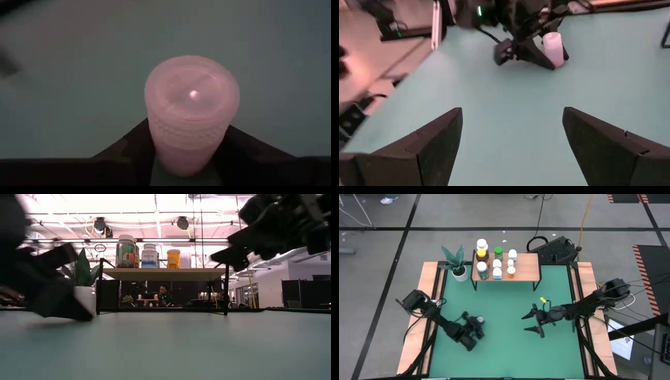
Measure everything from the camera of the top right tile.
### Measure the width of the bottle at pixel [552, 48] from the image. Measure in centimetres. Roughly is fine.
4 cm

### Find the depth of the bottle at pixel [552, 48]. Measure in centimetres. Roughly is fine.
34 cm

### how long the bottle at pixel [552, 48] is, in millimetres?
66 mm

